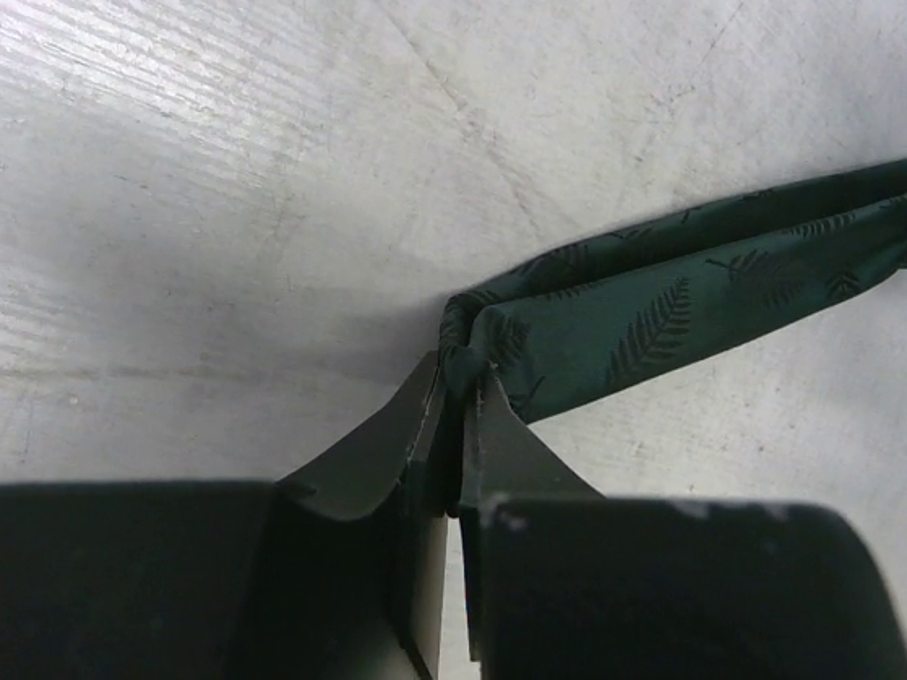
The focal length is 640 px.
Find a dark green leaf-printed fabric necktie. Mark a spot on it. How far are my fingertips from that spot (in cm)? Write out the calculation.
Where the fingertips would meet: pixel (458, 371), depth ~ 14.9 cm
Dark green leaf-printed fabric necktie: pixel (610, 310), depth ~ 17.7 cm
Forward = object depth - fingertip depth = 17.7 - 14.9 = 2.8 cm
Right of the fingertips ~ 4.1 cm
Down from the fingertips ~ -1.4 cm
Distance = sqrt(forward**2 + right**2 + down**2) = sqrt(2.8**2 + 4.1**2 + (-1.4)**2) = 5.2 cm
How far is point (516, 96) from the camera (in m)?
0.17
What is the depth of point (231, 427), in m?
0.15
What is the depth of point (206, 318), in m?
0.14
